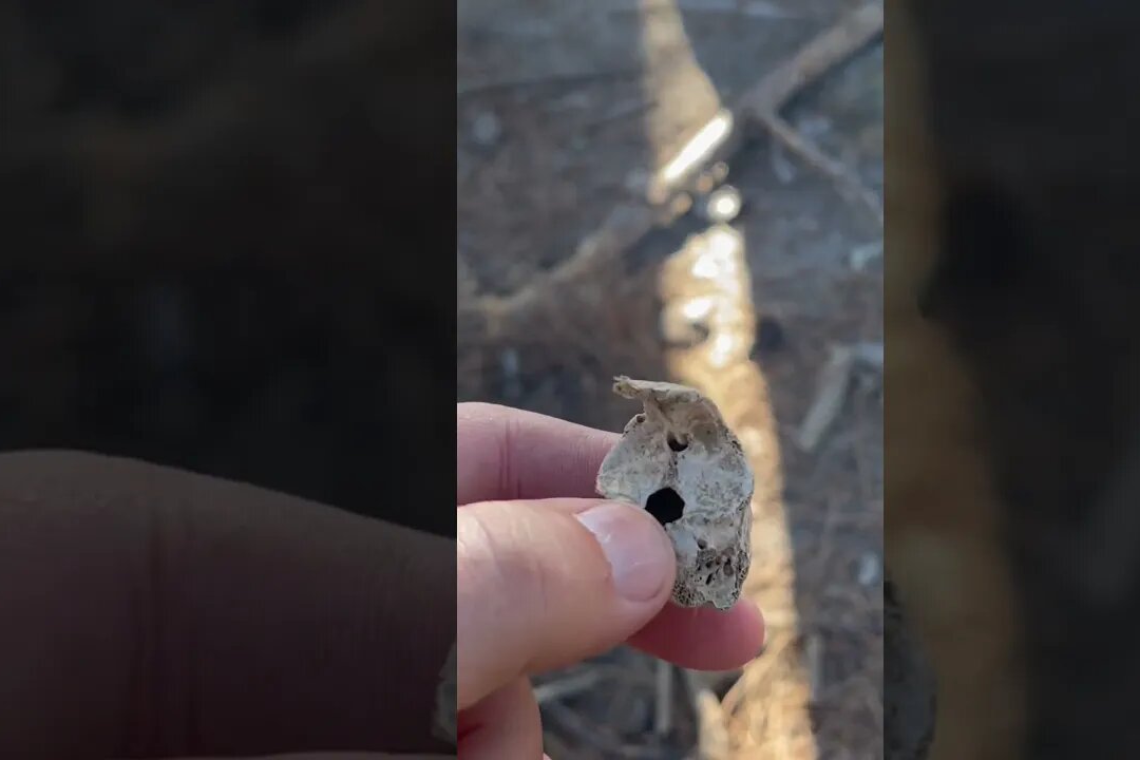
Please estimate the real-world length of the weathered white bone, taking its longest visible dimension.
Options: 6 centimetres | 4 centimetres
-> 4 centimetres
Say the depth of the weathered white bone.
Options: 32 centimetres | 20 centimetres | 13 centimetres
-> 20 centimetres
Tell me how wide the weathered white bone is.
Options: 1 centimetre | 2 centimetres
-> 2 centimetres
